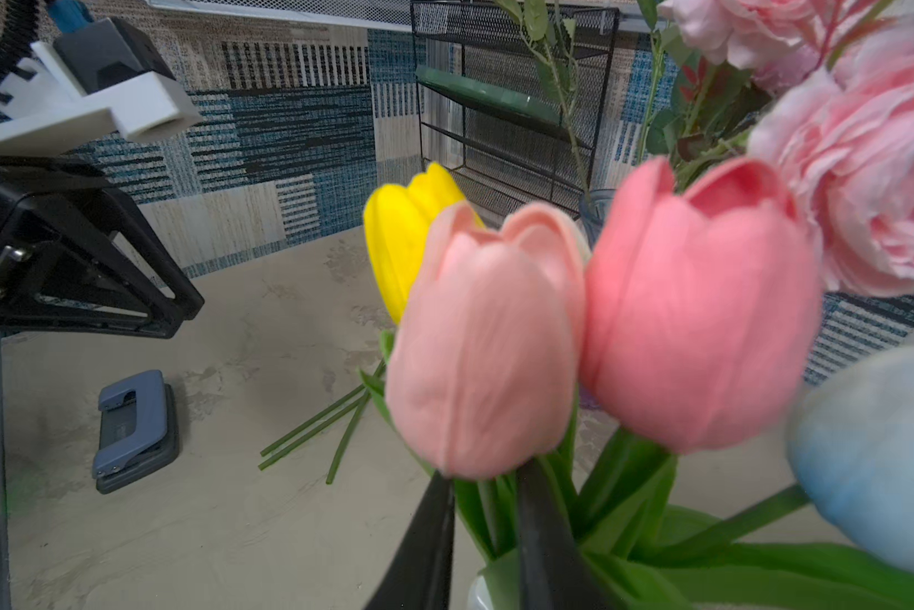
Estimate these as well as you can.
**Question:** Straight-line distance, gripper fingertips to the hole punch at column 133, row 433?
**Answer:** about 44.2 centimeters

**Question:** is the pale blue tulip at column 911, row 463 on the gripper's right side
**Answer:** yes

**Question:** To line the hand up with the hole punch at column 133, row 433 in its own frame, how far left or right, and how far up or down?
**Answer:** 34.3 centimeters to the left, 20.1 centimeters down

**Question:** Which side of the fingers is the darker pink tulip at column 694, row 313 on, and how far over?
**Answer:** 2.9 centimeters to the right

